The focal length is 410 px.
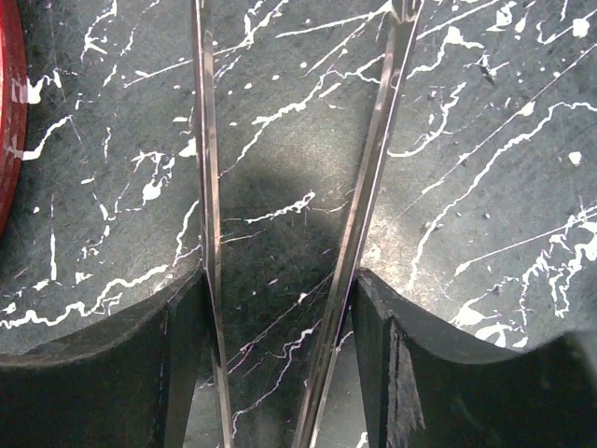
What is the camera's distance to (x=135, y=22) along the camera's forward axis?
146 mm

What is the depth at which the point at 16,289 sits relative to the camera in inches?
5.94

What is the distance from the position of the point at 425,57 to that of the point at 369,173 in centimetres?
4.8

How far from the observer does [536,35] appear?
152mm

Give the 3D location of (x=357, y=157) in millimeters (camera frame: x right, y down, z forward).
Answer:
(22, -25, 152)

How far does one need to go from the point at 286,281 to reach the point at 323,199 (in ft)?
0.112

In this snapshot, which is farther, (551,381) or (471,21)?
(471,21)

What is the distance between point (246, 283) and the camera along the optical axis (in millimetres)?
154

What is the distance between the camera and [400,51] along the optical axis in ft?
0.493

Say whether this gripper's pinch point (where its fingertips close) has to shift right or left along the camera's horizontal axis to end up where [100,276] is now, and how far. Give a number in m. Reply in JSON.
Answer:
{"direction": "left", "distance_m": 0.067}

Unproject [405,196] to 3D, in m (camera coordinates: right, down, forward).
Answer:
(0.041, -0.010, 0.154)

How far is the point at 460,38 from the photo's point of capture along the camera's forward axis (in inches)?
5.93

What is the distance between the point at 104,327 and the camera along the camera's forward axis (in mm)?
89

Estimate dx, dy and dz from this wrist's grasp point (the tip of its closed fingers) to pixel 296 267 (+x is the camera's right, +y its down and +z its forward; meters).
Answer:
(0.006, -0.003, 0.005)

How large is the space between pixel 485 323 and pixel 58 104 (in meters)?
0.182

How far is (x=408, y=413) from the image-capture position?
7.6cm

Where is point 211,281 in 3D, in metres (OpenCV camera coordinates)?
(-0.033, 0.022, 0.153)

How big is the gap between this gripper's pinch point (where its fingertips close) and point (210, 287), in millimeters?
27

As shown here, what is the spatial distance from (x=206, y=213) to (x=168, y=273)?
2.7 centimetres

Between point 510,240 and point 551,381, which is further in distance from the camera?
point 510,240

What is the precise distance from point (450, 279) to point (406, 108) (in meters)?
0.068

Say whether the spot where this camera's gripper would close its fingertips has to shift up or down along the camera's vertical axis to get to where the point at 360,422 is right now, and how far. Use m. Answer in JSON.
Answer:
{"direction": "down", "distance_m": 0.060}

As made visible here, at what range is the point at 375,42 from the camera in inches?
5.89

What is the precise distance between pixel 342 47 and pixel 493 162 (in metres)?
0.072

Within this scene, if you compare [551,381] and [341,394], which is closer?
[551,381]
